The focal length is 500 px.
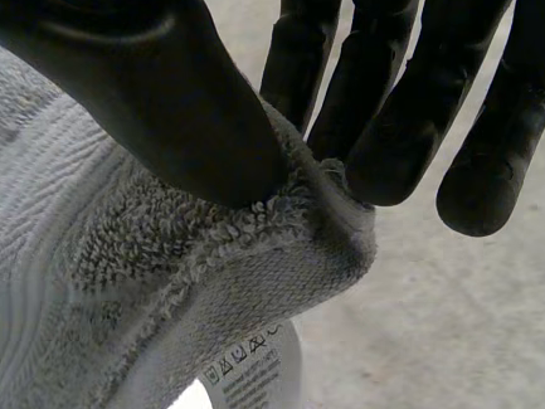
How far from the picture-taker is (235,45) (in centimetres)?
76.9

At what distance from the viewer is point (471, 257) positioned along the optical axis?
65.3 centimetres

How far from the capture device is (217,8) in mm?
778

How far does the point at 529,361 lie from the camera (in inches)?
24.58

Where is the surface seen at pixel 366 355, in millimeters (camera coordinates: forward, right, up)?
(718, 141, -225)

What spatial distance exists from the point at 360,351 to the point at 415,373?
3.38 inches

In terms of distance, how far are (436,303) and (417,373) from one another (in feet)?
0.352

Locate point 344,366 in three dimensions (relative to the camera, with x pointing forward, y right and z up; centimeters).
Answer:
(73.4, 10.9, -24.7)

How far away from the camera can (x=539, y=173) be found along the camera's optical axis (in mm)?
619

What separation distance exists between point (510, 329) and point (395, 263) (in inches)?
6.99

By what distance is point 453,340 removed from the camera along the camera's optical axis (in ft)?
2.182

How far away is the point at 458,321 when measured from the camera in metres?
0.661

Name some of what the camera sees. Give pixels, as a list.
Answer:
- little white care label [254, 398]

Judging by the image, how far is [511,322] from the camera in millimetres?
633
